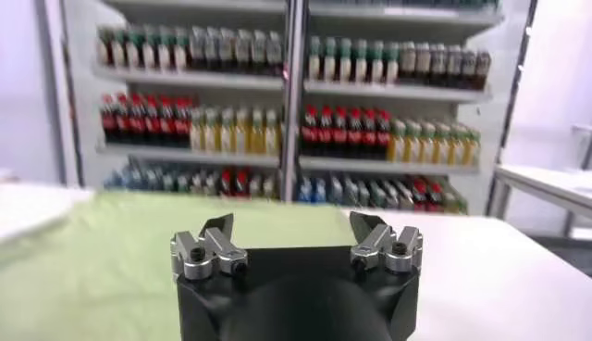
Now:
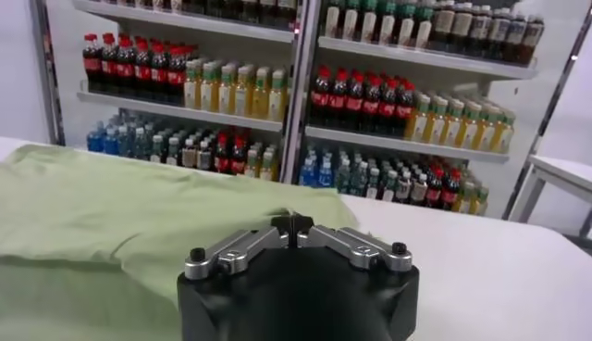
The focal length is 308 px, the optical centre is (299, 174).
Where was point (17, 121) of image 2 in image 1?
out of view
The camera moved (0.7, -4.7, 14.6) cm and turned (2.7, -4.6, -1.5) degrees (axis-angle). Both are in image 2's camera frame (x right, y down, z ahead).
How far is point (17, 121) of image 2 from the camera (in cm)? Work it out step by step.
Same point in image 1: out of view, so can't triangulate
Estimated depth ~ 199.7 cm
